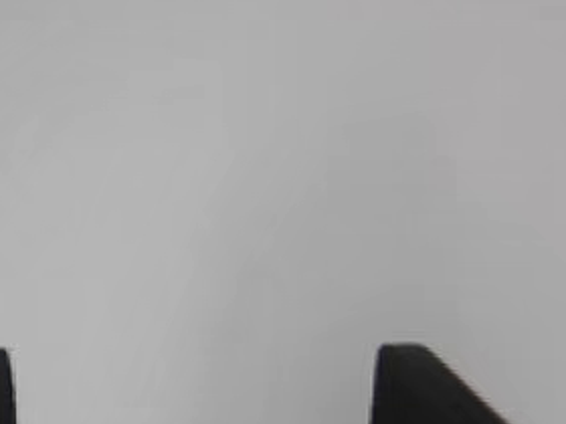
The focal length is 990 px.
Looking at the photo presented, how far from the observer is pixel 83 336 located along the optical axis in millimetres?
370

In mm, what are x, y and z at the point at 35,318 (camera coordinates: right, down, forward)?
(-95, 41, 373)

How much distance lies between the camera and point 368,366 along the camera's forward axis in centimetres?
37.3

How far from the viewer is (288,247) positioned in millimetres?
401

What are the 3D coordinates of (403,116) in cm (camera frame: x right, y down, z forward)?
(5.3, -4.3, 44.6)

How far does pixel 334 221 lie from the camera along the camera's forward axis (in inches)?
16.17

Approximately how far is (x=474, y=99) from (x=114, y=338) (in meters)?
0.197

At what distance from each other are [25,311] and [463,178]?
190mm

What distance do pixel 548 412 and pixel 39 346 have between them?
188 mm

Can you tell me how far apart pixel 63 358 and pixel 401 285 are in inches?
5.27

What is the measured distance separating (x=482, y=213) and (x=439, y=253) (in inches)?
1.11

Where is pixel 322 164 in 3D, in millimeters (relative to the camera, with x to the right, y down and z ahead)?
(17, -20, 427)

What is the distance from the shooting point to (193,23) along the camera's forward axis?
0.471m

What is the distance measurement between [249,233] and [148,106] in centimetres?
8.1

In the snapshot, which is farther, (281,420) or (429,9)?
(429,9)

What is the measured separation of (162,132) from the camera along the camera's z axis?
1.412 ft

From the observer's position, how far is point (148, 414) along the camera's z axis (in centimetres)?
35.5

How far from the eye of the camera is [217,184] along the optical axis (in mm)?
416

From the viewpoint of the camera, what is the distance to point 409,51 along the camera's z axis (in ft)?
1.539
